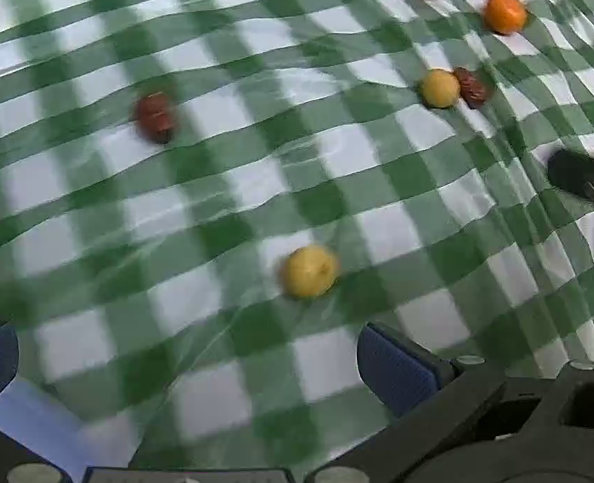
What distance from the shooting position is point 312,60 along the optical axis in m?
0.349

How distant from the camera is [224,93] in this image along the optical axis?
0.326 meters

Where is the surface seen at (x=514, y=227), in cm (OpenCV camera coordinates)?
(13.3, -0.6, 30.0)

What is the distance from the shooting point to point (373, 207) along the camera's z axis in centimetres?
30.2

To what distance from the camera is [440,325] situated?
27.2cm

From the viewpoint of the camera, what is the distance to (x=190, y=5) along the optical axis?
36.1 cm

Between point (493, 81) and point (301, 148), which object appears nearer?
point (301, 148)

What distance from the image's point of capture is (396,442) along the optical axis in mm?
73

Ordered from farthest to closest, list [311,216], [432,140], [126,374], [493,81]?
1. [493,81]
2. [432,140]
3. [311,216]
4. [126,374]

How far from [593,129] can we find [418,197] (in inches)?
7.27

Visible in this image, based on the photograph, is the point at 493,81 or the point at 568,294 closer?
the point at 568,294

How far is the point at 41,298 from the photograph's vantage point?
0.242m

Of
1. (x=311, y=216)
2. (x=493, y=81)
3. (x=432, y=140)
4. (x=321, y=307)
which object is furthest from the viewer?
(x=493, y=81)

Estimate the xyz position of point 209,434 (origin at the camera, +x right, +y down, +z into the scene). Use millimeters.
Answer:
(-37, 89, 227)

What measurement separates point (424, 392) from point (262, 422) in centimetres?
14.1

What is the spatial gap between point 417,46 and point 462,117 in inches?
2.79

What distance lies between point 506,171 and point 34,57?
335 millimetres

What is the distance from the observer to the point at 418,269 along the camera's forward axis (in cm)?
28.7

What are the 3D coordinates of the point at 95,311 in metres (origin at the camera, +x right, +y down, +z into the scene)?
(-0.099, 0.036, 0.247)

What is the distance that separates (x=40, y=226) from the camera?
260 millimetres

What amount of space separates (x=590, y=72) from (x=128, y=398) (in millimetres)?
441

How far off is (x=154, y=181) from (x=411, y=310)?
0.160 metres

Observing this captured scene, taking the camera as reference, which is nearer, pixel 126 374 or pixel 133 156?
pixel 126 374
